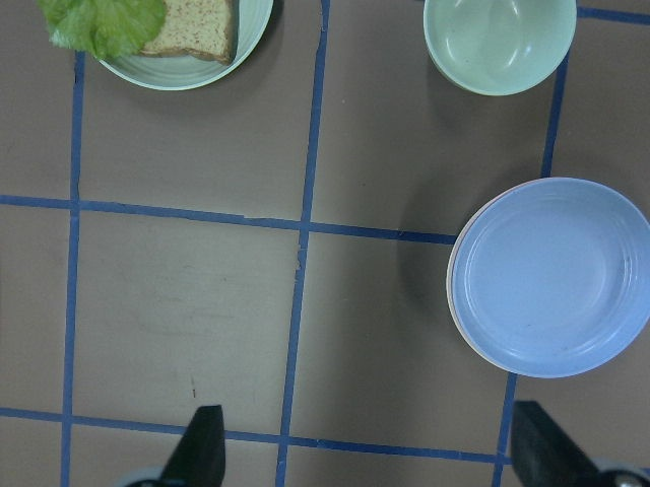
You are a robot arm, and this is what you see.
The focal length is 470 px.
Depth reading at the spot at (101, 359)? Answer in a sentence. In this image, the depth of the spot at (101, 359) is roughly 515 millimeters.
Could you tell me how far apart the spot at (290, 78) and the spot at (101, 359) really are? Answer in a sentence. A straight line from the spot at (290, 78) to the spot at (101, 359) would be 365 millimeters long.
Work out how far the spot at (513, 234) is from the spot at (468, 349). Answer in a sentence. The 3D distance between the spot at (513, 234) and the spot at (468, 349) comes to 133 millimeters.
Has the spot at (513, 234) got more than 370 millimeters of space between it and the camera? yes
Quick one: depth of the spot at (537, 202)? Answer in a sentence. The estimated depth of the spot at (537, 202) from the camera is 477 millimeters.
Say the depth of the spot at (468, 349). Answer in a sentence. From the lens, the spot at (468, 349) is about 512 millimeters away.
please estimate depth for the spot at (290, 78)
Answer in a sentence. From the lens, the spot at (290, 78) is about 477 millimeters away.
